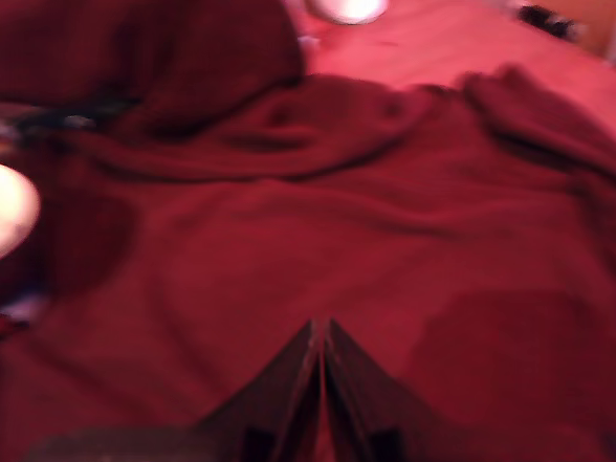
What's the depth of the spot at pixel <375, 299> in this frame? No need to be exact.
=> Roughly 12 in from the viewpoint.
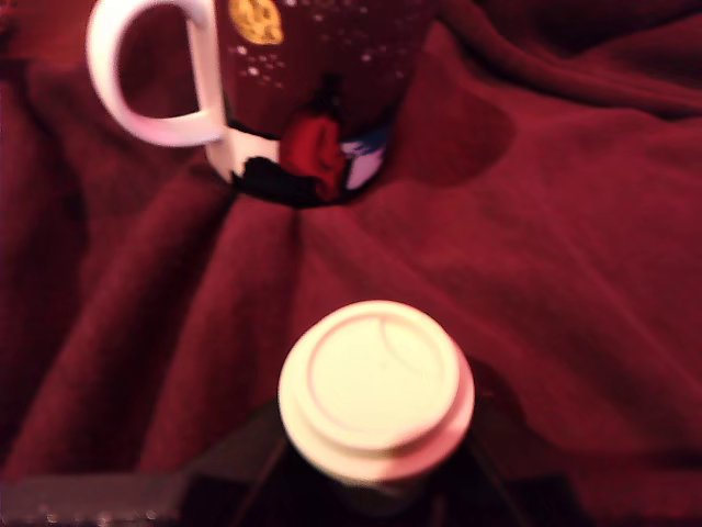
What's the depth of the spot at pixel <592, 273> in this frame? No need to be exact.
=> Roughly 7 in from the viewpoint.
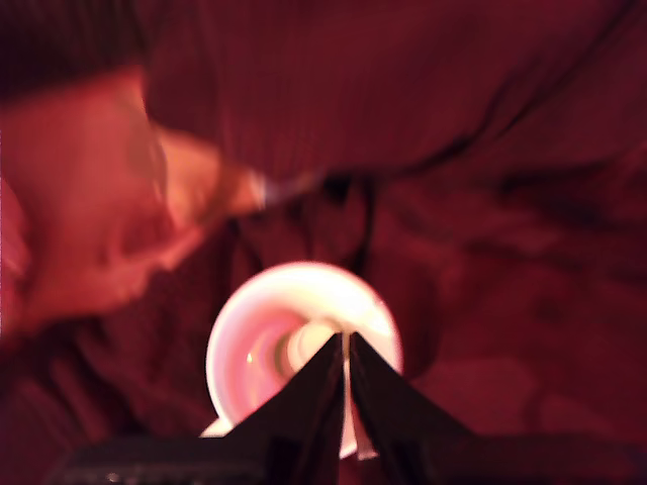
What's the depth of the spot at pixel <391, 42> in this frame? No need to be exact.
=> Roughly 8 in from the viewpoint.
